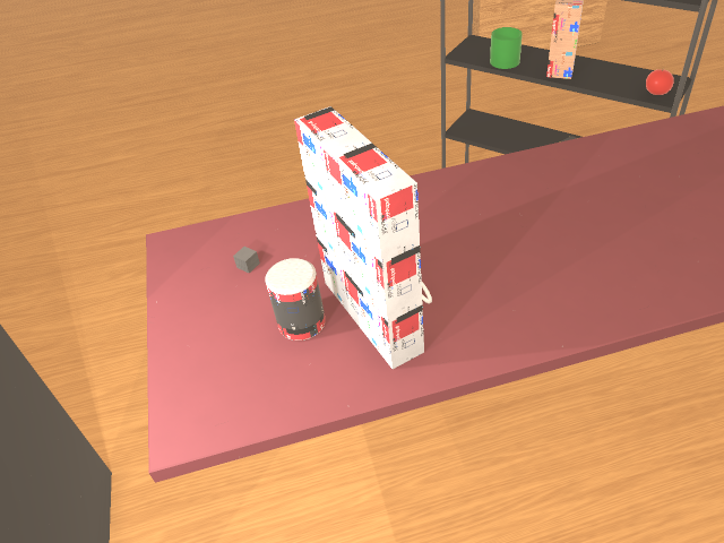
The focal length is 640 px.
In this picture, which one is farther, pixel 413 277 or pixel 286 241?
pixel 286 241

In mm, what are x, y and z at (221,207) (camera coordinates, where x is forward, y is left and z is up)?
(2448, 535, 243)

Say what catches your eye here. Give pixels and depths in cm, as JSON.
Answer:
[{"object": "can", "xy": [295, 299], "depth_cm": 91.2}, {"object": "box", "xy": [365, 232], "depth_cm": 77.9}, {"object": "block", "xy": [247, 259], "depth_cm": 108.1}]

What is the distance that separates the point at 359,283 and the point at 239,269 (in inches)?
11.76

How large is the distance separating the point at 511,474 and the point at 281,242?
2.829 feet

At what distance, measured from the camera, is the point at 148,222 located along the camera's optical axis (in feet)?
7.95

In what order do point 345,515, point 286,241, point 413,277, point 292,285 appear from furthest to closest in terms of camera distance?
point 345,515
point 286,241
point 292,285
point 413,277

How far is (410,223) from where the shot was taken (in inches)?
29.83

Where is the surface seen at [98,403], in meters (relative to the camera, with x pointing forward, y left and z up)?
(1.843, 0.746, -0.374)

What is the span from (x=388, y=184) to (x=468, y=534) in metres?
1.05

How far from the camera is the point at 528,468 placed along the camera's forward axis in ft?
5.14

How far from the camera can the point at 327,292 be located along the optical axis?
104.8 cm

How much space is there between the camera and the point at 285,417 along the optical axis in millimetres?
883

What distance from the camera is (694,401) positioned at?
5.426 ft

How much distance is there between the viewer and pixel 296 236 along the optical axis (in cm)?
115.5

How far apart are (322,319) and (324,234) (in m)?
0.13

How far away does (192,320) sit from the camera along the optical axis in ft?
3.38

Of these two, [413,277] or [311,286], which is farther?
[311,286]
